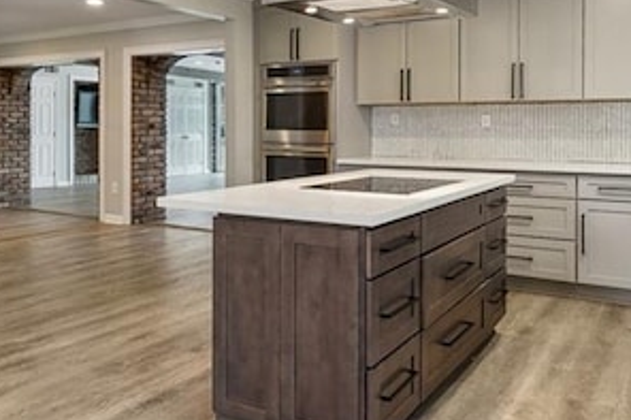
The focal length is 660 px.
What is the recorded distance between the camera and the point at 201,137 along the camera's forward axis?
1445 cm

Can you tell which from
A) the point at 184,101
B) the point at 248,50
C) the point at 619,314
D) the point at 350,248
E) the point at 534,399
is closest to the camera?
the point at 350,248

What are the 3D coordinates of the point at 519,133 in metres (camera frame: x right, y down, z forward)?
(1.64, -0.64, 5.35)

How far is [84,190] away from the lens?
11.2m

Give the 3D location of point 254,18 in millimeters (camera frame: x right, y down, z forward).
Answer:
(-565, -1776, 5873)

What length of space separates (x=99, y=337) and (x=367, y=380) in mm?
2055

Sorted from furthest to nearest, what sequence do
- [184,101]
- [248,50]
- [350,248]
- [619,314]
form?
[184,101] > [248,50] > [619,314] > [350,248]

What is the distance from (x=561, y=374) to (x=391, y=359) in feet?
4.20

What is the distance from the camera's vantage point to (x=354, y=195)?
8.83 ft

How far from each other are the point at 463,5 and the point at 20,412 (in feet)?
8.74

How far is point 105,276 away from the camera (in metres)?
5.21

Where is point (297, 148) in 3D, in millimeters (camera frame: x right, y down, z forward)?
(-164, -553, 5700)

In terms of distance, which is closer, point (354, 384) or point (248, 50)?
point (354, 384)

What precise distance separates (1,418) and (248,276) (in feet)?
4.09

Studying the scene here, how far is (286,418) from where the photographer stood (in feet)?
7.93

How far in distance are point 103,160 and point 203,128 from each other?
6907 millimetres

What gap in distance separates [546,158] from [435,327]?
2.93 metres

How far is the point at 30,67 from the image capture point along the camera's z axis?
9.04 m

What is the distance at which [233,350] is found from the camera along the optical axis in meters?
2.51

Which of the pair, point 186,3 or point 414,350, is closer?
point 414,350

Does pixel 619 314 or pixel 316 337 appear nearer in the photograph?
pixel 316 337

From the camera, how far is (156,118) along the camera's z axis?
310 inches

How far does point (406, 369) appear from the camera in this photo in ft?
8.32
